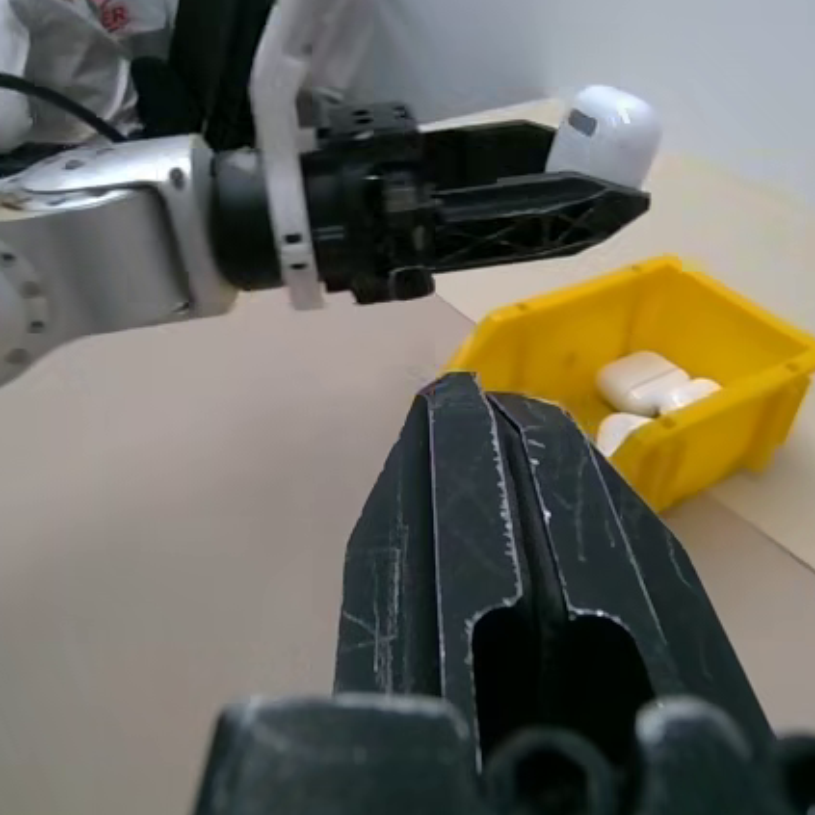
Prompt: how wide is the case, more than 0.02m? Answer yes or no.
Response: Yes.

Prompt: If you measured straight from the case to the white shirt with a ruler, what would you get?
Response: 1.107m.

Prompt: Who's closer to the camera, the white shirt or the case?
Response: The case.

